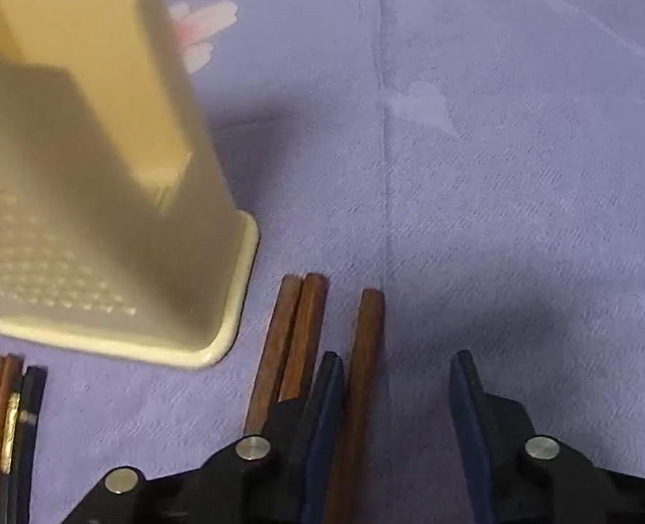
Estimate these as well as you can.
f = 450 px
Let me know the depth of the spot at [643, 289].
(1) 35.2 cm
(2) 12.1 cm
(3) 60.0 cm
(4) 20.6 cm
(2)
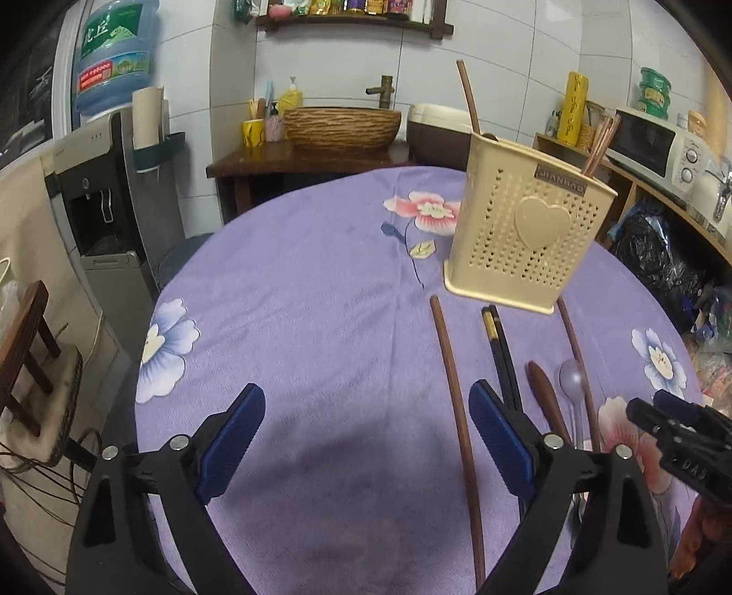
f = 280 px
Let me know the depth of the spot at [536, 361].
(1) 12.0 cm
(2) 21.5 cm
(2)
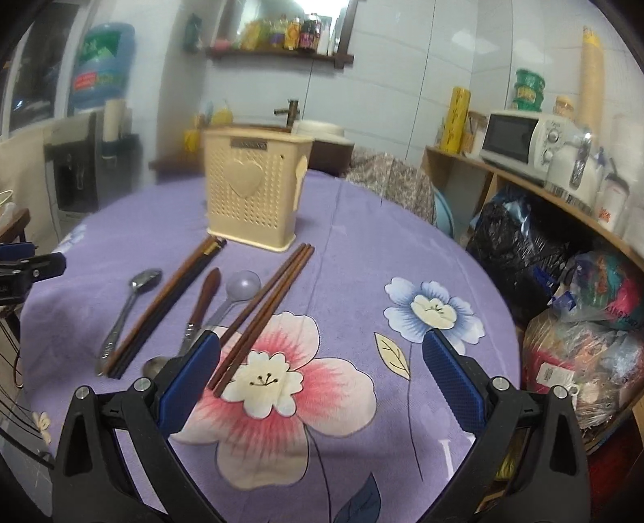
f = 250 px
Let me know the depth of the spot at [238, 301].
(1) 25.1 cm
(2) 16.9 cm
(1)
